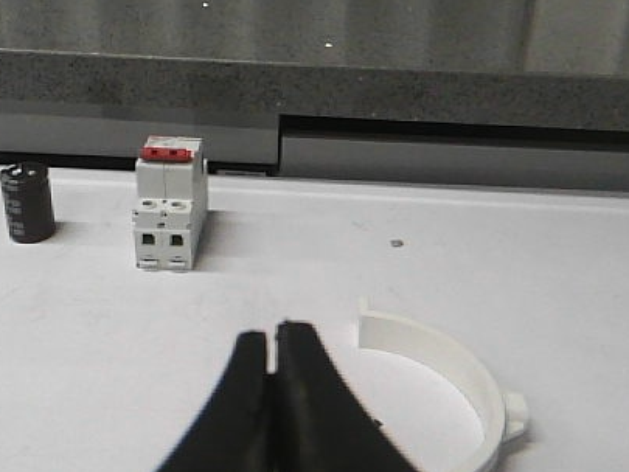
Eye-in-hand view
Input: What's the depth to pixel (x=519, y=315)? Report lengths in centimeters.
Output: 46.1 cm
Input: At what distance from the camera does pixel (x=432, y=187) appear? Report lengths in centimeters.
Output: 59.8 cm
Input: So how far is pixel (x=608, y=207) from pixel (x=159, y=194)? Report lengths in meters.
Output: 0.334 m
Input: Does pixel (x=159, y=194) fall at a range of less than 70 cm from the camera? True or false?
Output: True
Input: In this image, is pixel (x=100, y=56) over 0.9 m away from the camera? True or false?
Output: False
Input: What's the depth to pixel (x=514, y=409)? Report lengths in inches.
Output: 14.5 in
